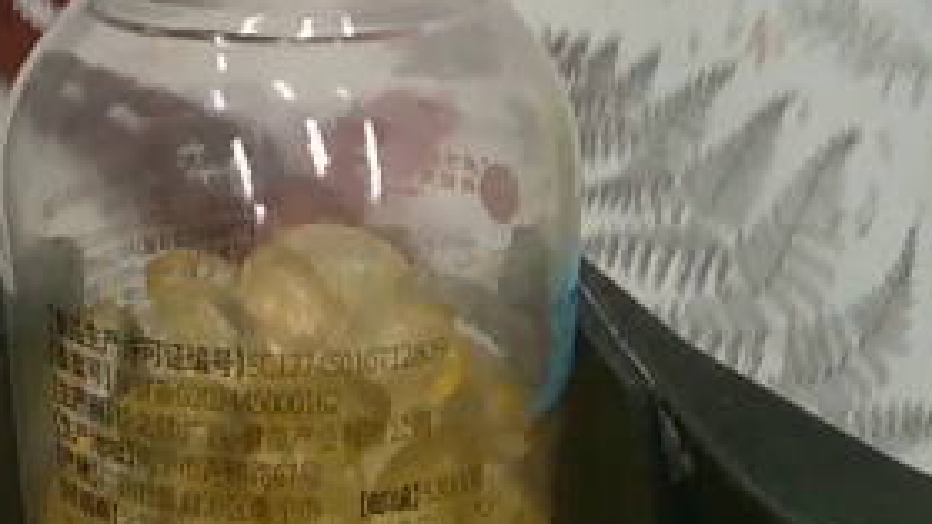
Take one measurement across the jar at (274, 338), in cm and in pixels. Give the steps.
Physical span ~ 4.7 cm
Edge pixels: (11, 338), (569, 338)
Apparent span = 569 - 11 = 558 px
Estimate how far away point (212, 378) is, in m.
0.099
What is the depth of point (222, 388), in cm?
9.9
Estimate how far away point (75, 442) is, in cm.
10.6
